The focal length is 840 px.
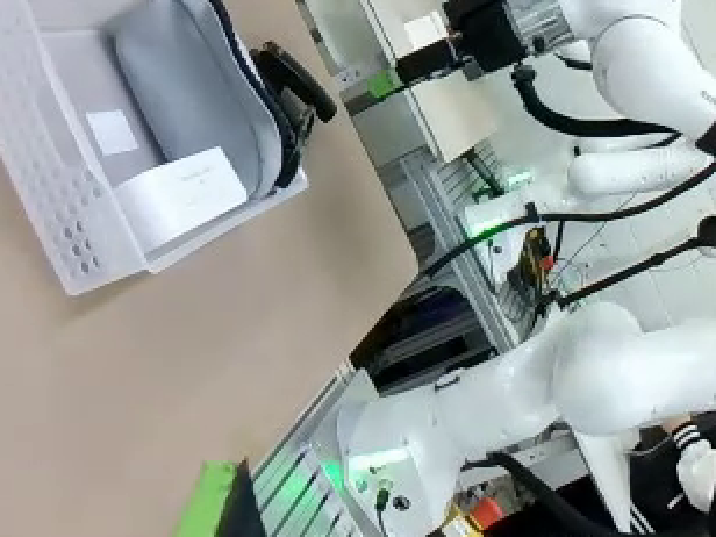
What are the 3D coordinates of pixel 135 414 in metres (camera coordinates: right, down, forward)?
(-0.148, 0.098, 0.543)

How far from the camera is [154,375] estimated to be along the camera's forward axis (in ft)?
1.89

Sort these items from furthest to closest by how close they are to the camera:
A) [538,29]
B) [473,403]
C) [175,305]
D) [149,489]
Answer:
1. [473,403]
2. [538,29]
3. [175,305]
4. [149,489]

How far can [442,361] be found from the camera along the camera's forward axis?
2218 mm

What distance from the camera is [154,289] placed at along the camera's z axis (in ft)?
2.01

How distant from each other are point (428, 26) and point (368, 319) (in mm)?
1446

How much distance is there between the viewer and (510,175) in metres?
2.55

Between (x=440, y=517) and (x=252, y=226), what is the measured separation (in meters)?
0.48

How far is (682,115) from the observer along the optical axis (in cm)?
76.3

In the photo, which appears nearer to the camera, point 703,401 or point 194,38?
point 194,38

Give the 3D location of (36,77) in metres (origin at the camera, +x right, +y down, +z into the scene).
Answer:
(-0.198, -0.113, 0.480)

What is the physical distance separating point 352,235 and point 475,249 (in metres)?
1.09

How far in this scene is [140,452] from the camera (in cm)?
53.2

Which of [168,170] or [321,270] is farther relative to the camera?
[321,270]

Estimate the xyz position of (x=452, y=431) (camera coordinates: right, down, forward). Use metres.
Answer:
(0.110, 0.195, 0.991)

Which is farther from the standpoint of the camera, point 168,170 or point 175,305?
point 175,305

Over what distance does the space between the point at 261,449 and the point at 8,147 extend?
302 millimetres

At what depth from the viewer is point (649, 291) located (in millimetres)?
3325

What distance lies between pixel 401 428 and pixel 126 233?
1.933 ft

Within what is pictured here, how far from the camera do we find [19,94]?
0.49m

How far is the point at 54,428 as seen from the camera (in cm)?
47.1

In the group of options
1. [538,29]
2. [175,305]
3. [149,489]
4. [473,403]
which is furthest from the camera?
[473,403]

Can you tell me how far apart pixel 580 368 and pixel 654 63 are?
33.8 cm
